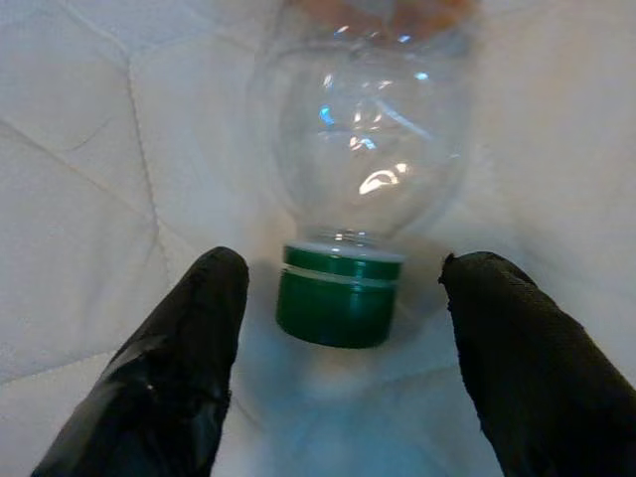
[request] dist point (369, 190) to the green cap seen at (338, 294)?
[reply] Roughly 3.1 cm.
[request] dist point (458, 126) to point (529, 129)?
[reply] Roughly 2.1 cm.
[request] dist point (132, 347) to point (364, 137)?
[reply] Roughly 7.3 cm.
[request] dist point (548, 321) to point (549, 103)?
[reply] Roughly 7.4 cm.
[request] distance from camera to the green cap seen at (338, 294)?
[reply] Depth: 9.3 cm.
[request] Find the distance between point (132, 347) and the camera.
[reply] The depth is 6.5 cm.
